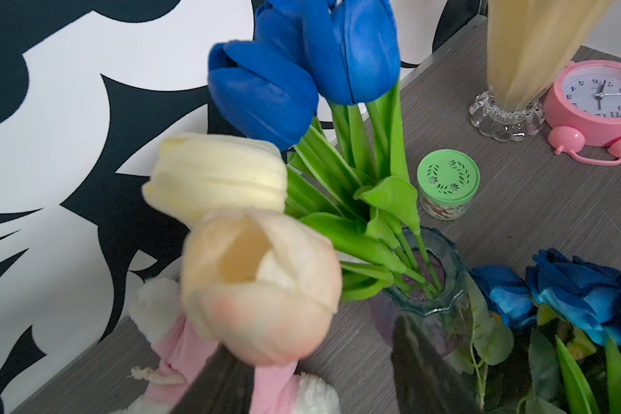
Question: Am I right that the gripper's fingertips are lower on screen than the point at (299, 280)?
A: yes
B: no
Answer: A

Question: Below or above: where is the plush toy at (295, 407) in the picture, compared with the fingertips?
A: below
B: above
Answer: A

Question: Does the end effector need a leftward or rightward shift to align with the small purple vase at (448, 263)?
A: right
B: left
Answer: A

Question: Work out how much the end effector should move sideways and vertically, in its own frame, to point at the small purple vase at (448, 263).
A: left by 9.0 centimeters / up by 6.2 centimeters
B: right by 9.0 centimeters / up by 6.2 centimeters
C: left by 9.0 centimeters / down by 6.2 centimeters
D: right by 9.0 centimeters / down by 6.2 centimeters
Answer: D

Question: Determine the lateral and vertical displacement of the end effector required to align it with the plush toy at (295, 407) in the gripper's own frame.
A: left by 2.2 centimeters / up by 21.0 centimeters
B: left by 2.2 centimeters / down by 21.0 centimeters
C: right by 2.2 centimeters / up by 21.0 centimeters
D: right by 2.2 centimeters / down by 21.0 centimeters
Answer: B

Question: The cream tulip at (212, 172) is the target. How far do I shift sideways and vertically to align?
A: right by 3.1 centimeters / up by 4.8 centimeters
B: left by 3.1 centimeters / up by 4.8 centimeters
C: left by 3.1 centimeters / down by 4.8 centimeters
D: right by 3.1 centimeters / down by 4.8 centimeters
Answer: B

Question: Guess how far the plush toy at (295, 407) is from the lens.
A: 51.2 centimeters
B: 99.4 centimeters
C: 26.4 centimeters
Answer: C

